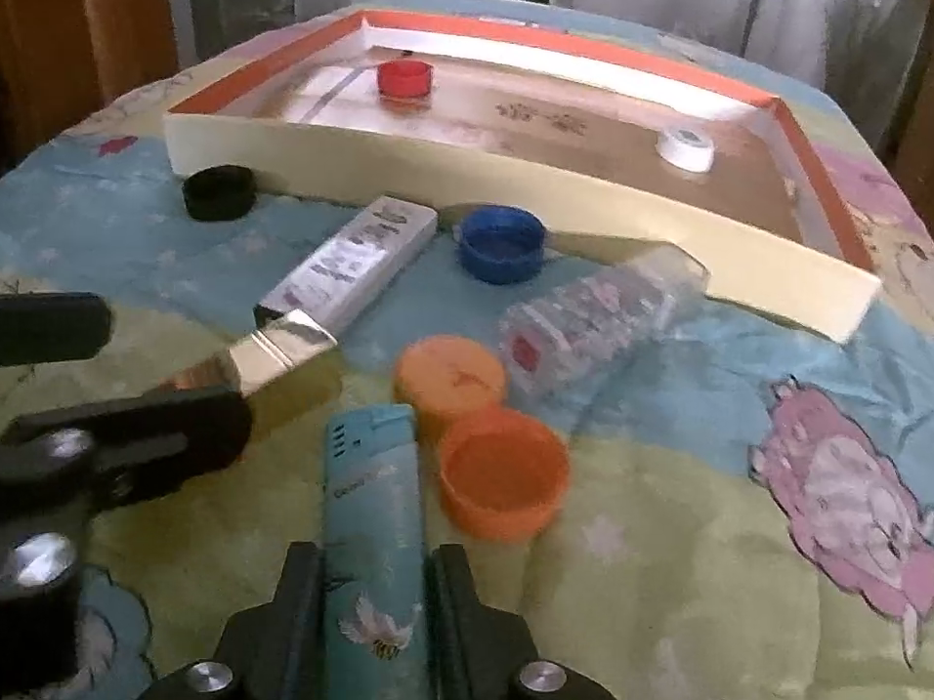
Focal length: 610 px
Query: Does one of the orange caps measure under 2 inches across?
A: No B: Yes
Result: B
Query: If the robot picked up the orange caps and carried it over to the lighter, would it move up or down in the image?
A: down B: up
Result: A
